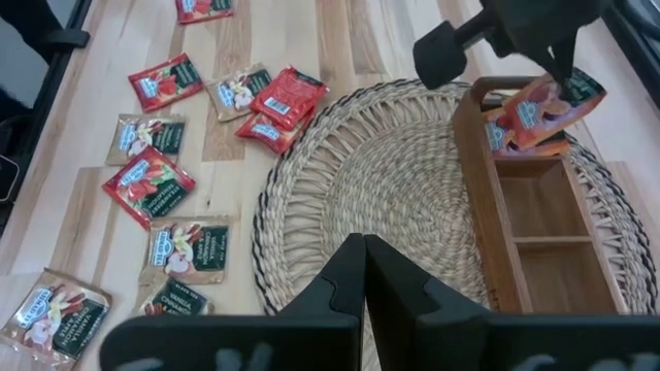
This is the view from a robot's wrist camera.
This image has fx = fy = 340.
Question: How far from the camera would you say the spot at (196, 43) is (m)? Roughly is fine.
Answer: Approximately 0.44 meters.

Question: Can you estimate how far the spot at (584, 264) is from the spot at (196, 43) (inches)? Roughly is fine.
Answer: Approximately 19 inches.

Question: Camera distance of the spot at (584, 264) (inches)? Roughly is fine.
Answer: Approximately 11 inches.

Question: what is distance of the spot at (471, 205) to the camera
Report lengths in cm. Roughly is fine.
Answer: Approximately 33 centimeters.

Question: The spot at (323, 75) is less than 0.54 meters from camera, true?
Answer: Yep.

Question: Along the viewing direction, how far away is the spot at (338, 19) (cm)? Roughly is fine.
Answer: Approximately 46 centimeters.

